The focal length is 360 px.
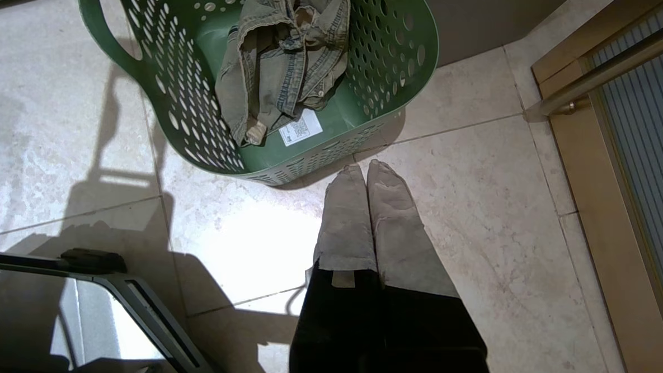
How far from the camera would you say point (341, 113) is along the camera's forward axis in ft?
2.210

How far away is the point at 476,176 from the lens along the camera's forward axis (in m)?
0.672

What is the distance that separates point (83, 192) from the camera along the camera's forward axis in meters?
0.638

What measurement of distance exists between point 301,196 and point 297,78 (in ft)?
0.676

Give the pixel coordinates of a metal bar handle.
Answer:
(608, 69)

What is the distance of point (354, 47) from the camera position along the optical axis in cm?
55.7

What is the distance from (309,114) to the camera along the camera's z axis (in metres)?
0.679

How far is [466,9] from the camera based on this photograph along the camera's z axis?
1.619 feet

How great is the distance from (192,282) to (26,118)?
0.422 meters

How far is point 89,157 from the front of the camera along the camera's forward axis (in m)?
0.647

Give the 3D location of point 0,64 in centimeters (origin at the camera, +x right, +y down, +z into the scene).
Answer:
(-60.1, -22.3, 66.0)

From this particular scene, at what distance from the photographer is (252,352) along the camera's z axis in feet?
2.023

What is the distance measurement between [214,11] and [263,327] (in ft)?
1.827

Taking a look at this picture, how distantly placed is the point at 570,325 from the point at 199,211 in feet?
2.305

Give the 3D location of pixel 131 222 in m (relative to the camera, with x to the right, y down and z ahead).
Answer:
(-0.349, 0.063, 0.636)
